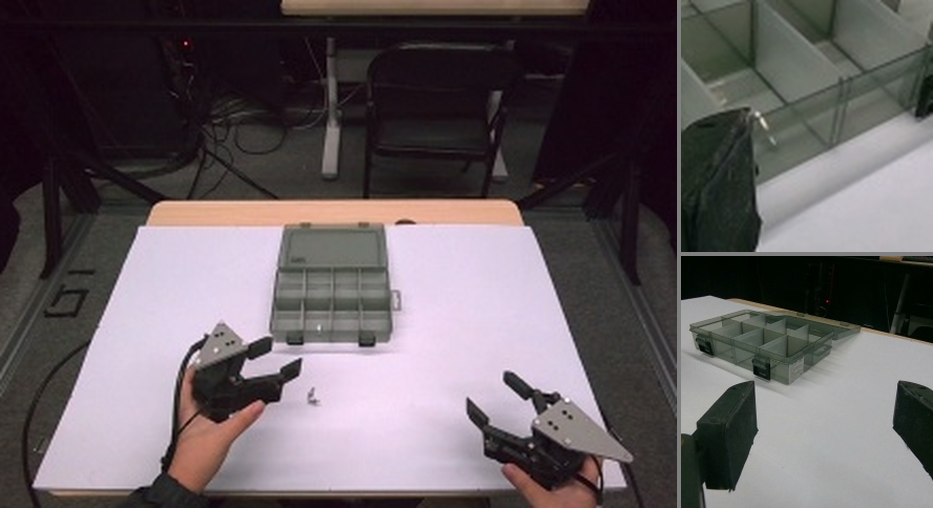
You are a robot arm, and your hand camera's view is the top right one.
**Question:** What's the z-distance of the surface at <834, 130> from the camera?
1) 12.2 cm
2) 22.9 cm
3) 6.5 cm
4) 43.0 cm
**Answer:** 2

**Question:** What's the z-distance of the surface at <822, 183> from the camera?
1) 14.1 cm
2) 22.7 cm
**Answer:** 2

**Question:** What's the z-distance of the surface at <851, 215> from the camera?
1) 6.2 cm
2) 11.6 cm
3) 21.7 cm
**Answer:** 3

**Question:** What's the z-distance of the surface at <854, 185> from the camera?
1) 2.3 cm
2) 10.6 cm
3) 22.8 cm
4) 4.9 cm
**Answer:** 3

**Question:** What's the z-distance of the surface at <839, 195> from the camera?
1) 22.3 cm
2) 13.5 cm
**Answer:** 1

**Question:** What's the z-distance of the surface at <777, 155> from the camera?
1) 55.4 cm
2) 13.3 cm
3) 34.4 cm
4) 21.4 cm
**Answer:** 4

